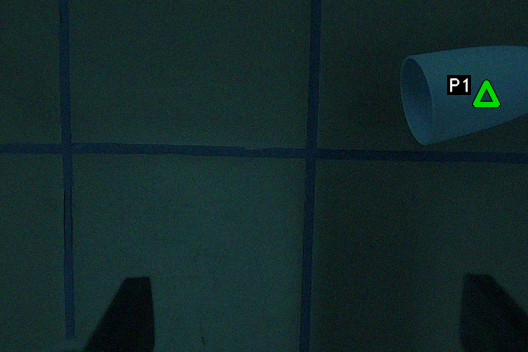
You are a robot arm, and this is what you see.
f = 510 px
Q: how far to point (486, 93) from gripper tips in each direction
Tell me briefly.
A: 15.8 centimeters to the right, 3.9 centimeters up and 27.3 centimeters forward, relative to the hand.
